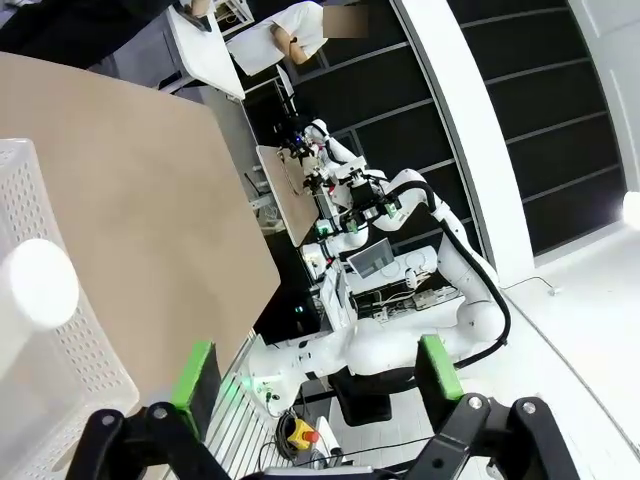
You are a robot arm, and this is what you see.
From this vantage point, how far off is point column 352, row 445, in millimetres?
2978 mm
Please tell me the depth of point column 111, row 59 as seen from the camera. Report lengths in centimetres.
129.1 cm
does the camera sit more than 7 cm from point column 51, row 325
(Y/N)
Y
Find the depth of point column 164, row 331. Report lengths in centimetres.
51.0 cm
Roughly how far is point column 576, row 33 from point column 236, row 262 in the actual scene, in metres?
5.915 m
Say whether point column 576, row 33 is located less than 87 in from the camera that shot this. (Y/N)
N
